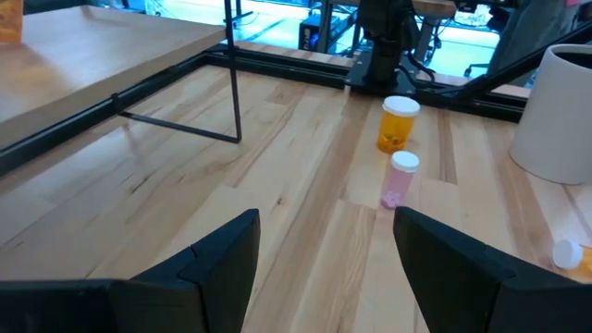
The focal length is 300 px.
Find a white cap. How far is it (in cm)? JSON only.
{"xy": [400, 105], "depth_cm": 38.1}
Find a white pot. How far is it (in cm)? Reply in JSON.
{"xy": [551, 144], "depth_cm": 36.0}
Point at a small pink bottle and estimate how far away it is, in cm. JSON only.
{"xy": [403, 158], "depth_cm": 29.4}
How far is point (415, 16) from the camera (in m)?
0.49
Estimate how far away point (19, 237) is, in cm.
27.1
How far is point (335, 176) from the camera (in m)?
0.36
